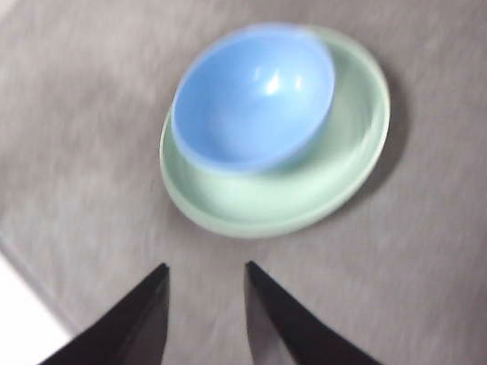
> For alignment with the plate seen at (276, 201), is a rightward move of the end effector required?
Yes.
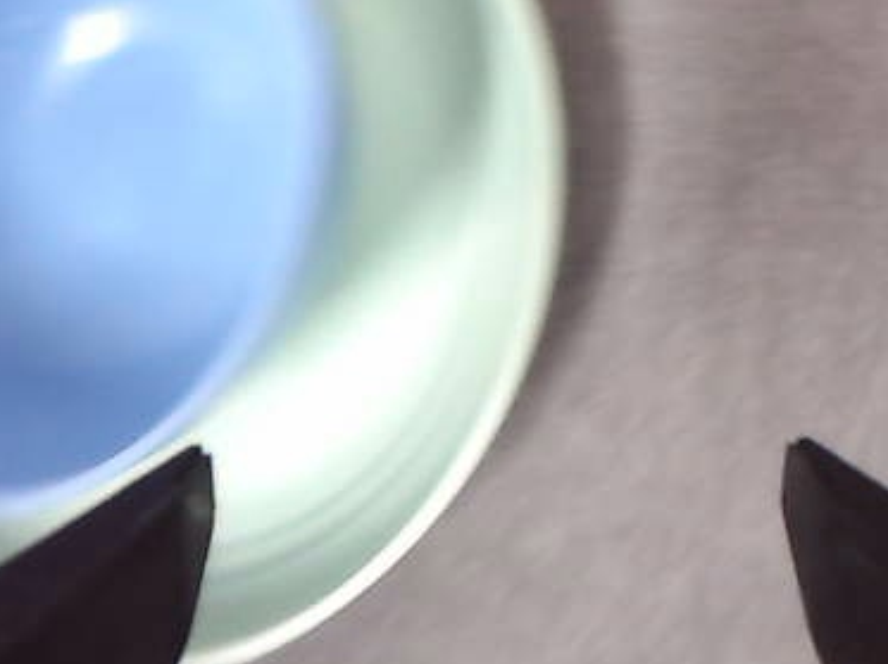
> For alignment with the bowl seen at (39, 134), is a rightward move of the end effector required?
No.
